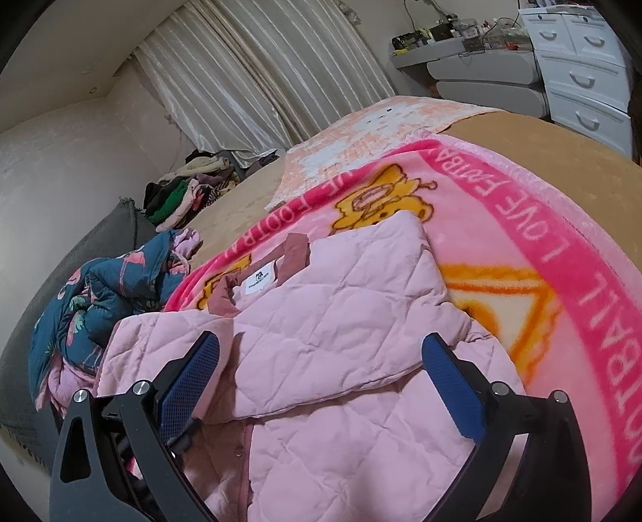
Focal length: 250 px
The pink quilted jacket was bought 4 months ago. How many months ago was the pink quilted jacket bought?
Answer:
4 months ago
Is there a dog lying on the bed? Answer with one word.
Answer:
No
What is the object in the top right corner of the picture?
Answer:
It is a white chest of drawers.
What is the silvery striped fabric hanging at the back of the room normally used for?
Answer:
Covering a window
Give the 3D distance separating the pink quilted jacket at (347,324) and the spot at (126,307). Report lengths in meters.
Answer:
A string stretched from the pink quilted jacket at (347,324) to the spot at (126,307) would measure 0.94 m.
